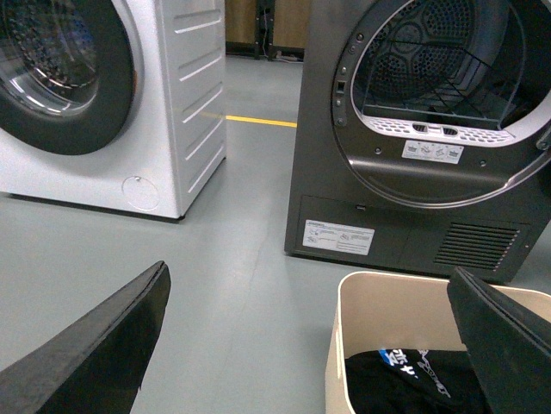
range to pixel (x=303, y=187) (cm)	80
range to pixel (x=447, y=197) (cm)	75
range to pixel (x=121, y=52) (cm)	76
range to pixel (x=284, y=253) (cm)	93
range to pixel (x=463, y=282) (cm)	9
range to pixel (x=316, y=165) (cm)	77
